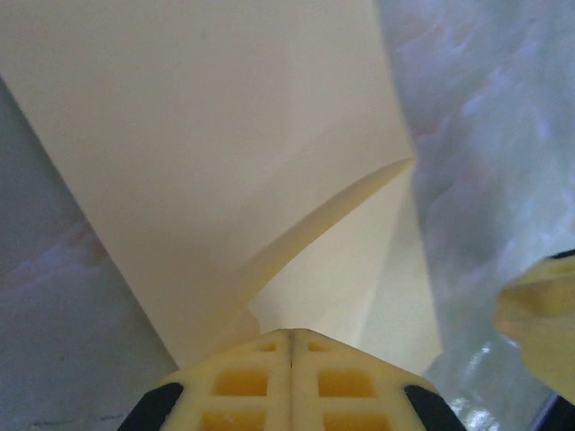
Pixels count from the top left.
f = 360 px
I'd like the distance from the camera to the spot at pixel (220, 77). 8.4 centimetres
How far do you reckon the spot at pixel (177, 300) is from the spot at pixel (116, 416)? 3.0 centimetres
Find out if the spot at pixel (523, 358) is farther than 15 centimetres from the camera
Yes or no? No
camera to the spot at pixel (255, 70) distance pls 8.9 centimetres
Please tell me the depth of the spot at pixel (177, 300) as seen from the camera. 8.8 centimetres
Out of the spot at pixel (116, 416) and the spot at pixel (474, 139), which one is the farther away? The spot at pixel (474, 139)
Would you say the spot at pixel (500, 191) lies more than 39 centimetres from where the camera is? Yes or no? No
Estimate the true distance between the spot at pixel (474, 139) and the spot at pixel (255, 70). 10.9 centimetres
